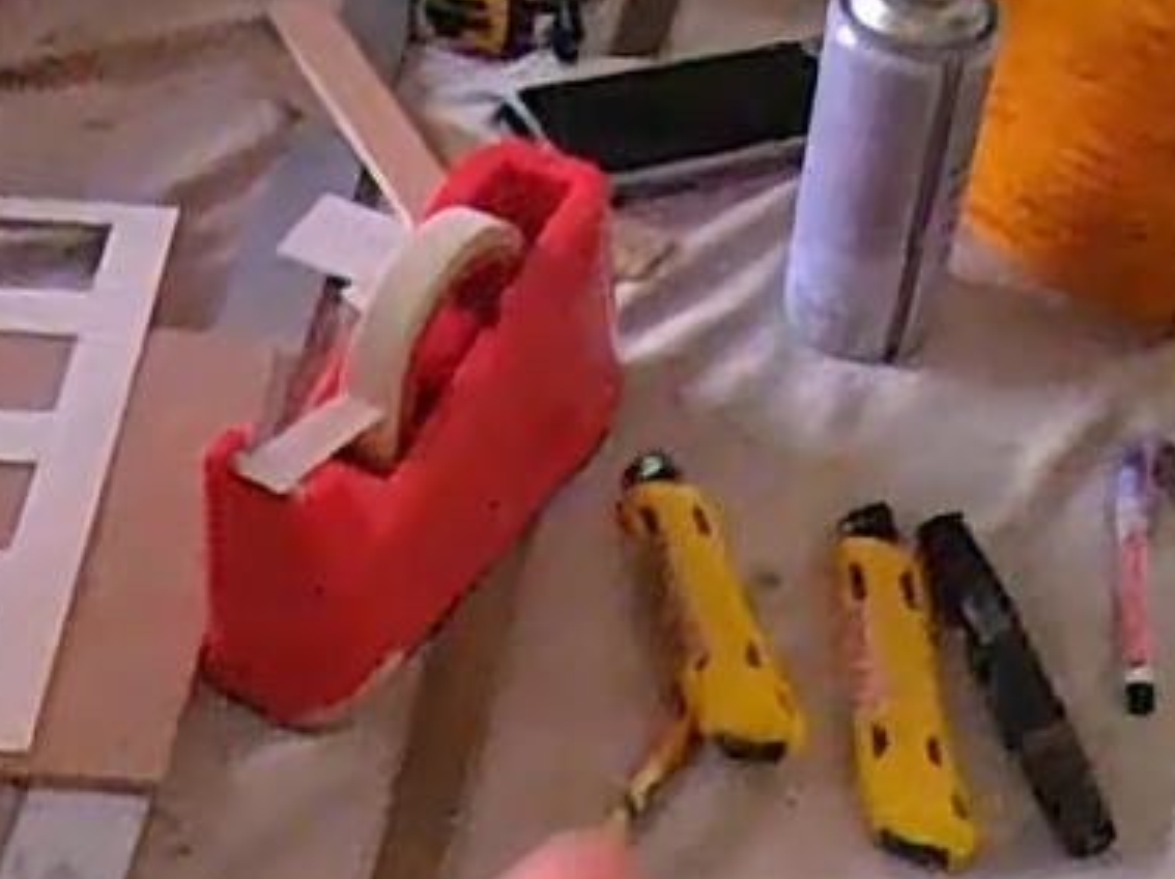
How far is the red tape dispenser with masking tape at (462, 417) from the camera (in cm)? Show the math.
Edge pixels: (612, 208), (203, 677)
True size across the line of sight ≈ 21.7 cm
Size in the image = sqrt((612 - 203)^2 + (677 - 208)^2) = 622 px
Focal length ≈ 1920 px
Distance = focal length * true size / size in the image = 1920 * 21.7 / 622 = 67.0 cm
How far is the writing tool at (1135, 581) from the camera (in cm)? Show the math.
Edge pixels: (1130, 447), (1137, 715)
True size across the line of sight ≈ 10.0 cm
Size in the image = sqrt((1137 - 1130)^2 + (715 - 447)^2) = 268 px
Distance = focal length * true size / size in the image = 1920 * 10.0 / 268 = 71.6 cm
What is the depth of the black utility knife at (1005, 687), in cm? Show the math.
Edge pixels: (931, 516), (1099, 855)
True size across the line of sight ≈ 13.1 cm
Size in the image = sqrt((1099 - 931)^2 + (855 - 516)^2) = 378 px
Distance = focal length * true size / size in the image = 1920 * 13.1 / 378 = 66.5 cm
